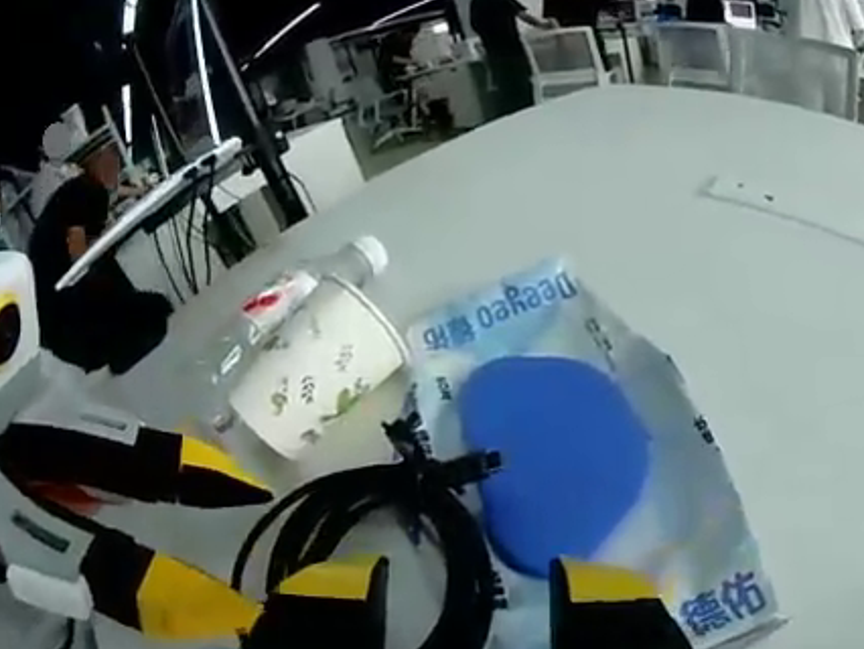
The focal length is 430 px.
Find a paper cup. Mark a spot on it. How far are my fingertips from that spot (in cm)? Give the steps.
Where the fingertips would meet: at (495, 549), depth ~ 12.8 cm
Paper cup: at (335, 347), depth ~ 19.2 cm
Ahead = object depth - fingertip depth = 19.2 - 12.8 = 6.4 cm
Right of the fingertips ~ -6.8 cm
Down from the fingertips ~ -6.8 cm
Distance = sqrt(ahead**2 + right**2 + down**2) = sqrt(6.4**2 + (-6.8)**2 + (-6.8)**2) = 11.6 cm
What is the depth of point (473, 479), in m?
0.150
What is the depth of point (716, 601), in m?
0.105
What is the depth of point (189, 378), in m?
0.322
